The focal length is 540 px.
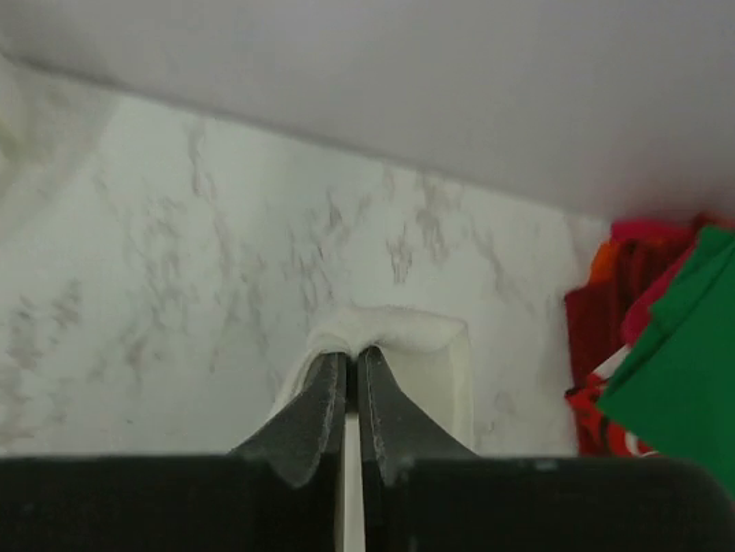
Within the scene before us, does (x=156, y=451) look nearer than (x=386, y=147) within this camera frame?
Yes

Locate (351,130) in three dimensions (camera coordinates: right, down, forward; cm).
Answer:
(-1.7, -15.1, 55.9)

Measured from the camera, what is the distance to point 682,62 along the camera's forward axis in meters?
0.390

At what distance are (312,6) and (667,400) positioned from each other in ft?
1.330

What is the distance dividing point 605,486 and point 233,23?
509mm

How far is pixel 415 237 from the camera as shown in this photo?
56.2 cm

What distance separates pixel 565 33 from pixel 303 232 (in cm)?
29.5

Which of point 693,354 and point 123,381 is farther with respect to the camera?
point 123,381

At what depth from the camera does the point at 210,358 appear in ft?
1.626

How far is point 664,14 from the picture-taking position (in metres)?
0.361

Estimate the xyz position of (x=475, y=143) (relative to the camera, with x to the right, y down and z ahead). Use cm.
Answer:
(10.6, -13.0, 52.9)

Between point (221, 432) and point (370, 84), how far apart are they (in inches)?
13.48

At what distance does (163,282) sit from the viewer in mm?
517

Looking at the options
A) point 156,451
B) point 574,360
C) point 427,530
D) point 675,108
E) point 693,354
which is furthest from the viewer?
point 574,360

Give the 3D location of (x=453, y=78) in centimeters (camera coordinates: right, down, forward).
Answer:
(7.4, -16.9, 46.0)

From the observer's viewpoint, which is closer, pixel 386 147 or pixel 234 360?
pixel 234 360

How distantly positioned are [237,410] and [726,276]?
41.3cm

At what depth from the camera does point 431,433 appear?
0.281 ft

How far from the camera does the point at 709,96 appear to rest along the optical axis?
0.410 meters

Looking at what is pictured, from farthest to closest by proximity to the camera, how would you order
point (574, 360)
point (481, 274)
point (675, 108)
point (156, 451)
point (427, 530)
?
1. point (481, 274)
2. point (574, 360)
3. point (156, 451)
4. point (675, 108)
5. point (427, 530)

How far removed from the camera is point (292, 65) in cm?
49.4

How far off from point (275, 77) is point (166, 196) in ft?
0.544

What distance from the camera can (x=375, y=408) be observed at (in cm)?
9.7
